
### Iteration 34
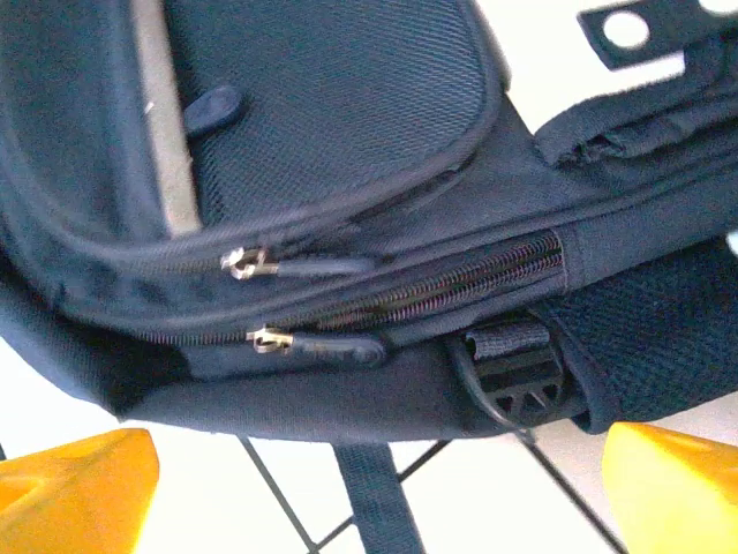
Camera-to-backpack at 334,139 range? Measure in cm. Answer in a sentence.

I'd estimate 14.3 cm.


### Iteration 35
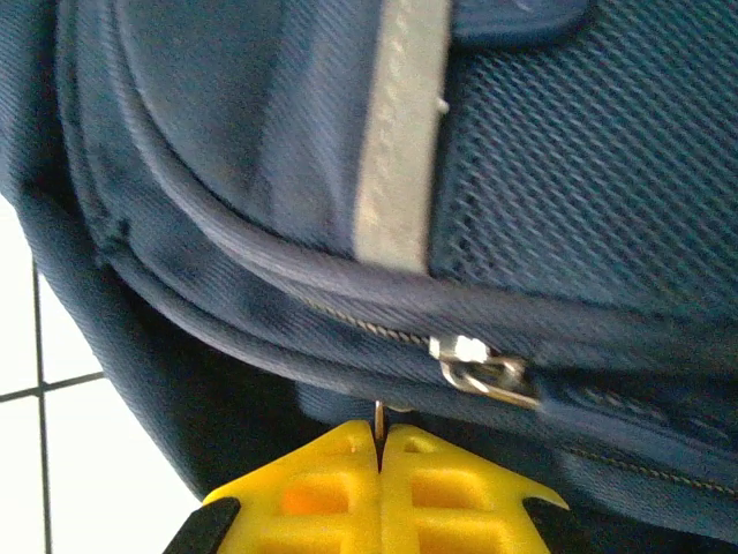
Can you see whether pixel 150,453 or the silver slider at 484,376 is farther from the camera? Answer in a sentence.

Pixel 150,453 is further away.

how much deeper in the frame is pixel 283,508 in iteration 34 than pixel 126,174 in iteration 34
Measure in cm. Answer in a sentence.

Pixel 283,508 in iteration 34 sits 5.5 cm further back.


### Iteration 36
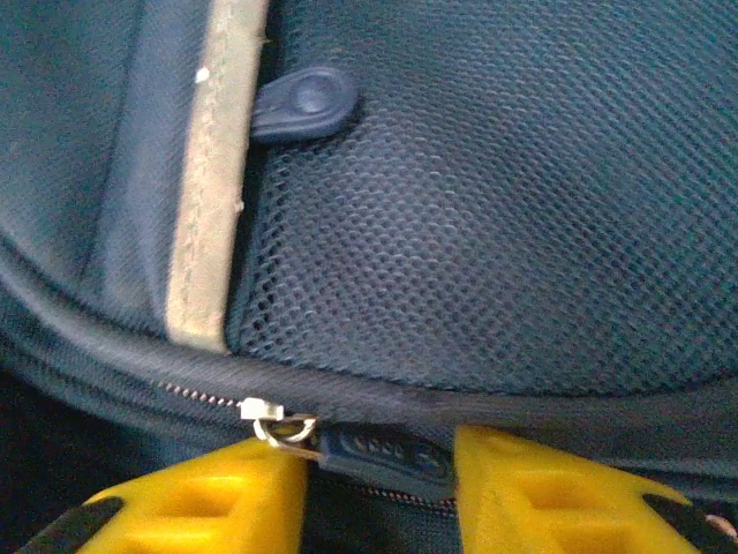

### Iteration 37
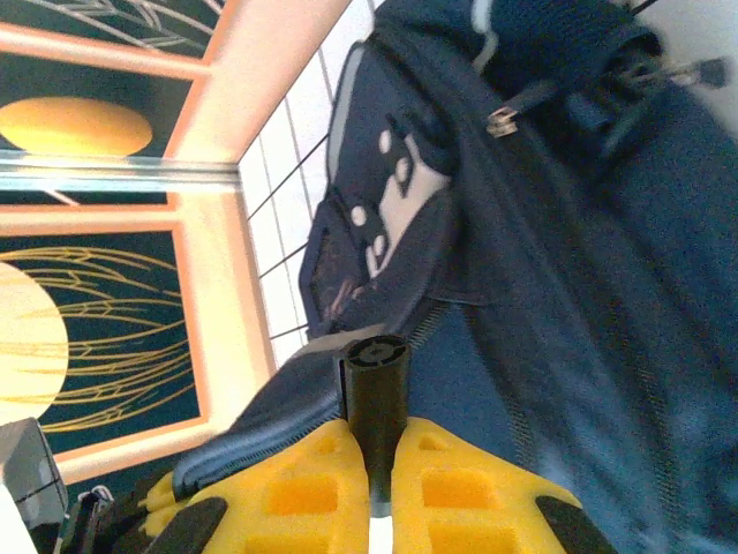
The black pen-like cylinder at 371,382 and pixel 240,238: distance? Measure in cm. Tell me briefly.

Approximately 76.7 cm.

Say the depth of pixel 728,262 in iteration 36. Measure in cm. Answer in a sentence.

I'd say 7.9 cm.

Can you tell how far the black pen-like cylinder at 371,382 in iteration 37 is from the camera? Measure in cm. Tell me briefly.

Looks like 7.9 cm.

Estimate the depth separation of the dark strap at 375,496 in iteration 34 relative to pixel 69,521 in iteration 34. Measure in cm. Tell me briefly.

Approximately 12.6 cm.

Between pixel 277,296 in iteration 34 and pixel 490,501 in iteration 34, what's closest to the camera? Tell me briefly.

pixel 277,296 in iteration 34

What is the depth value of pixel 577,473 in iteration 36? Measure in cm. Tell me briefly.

Depth: 6.9 cm.

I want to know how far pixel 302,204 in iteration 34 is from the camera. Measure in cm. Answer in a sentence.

Its depth is about 13.4 cm.

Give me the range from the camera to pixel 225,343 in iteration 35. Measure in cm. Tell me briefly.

Around 7.6 cm.

